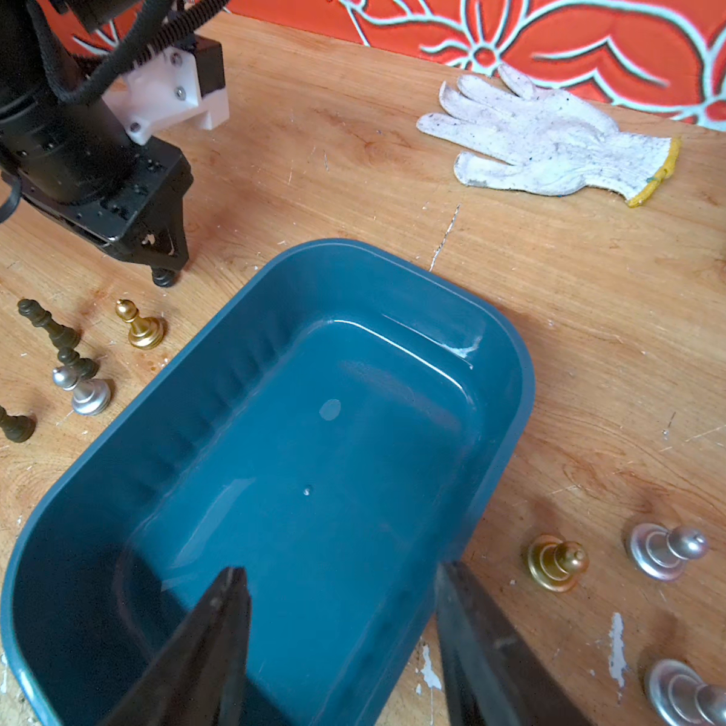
**Question:** Along the approach axis only, how far from the fingertips to the glove at (558,144)?
**Answer:** 33.5 cm.

**Question:** Sideways adjustment for the silver pawn at (663,548)?
**Answer:** Right 15.7 cm.

**Question:** Move the jaws to point at the glove at (558,144): how far each way?
**Answer:** Right 18.6 cm, up 8.1 cm.

**Question:** Along the viewing direction, how far away is the gold pawn at (146,328)?
**Answer:** 30.8 cm.

